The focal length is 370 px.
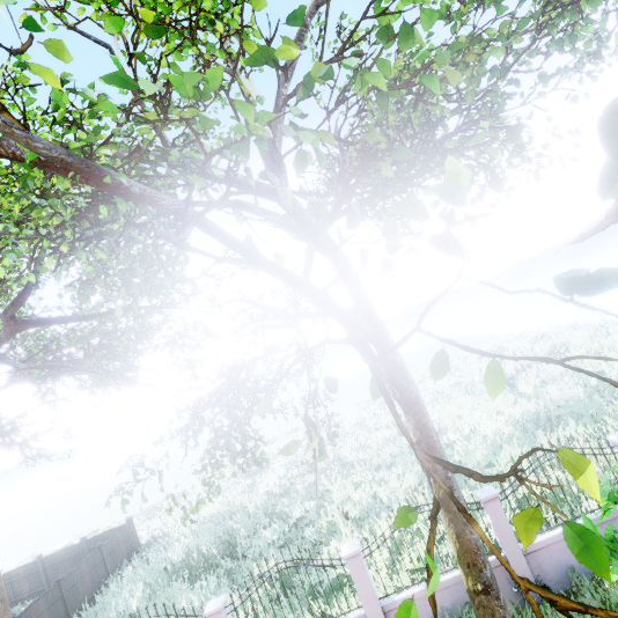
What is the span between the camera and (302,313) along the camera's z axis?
26.4 ft

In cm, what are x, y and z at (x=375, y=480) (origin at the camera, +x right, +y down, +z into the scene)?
(315, 795, 1732)

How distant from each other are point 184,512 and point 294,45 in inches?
321

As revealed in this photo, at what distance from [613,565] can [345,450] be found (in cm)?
1887

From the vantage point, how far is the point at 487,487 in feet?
27.3

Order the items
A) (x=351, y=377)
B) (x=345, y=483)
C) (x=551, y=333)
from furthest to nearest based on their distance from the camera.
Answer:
(x=351, y=377) → (x=551, y=333) → (x=345, y=483)

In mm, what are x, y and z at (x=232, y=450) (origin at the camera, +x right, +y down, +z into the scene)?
(-1568, 2938, 7935)

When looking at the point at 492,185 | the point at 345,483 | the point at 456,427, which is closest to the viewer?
the point at 492,185

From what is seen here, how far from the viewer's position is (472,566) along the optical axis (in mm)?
6897

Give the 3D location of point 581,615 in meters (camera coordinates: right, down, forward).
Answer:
(5.48, 6.12, 7.31)

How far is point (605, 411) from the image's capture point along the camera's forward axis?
14.3 m

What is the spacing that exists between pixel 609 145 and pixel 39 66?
2467 millimetres

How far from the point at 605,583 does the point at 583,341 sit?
22231 mm

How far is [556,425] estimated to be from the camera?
15.0 meters

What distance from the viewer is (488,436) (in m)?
15.1

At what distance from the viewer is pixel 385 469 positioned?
18.7m

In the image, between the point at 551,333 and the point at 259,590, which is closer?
the point at 259,590

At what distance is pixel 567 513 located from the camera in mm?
9643

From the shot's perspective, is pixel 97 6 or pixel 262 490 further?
pixel 262 490

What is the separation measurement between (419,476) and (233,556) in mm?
8331

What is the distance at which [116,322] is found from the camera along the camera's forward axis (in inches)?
405

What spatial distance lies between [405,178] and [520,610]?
939cm

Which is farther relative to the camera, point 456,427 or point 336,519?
point 456,427
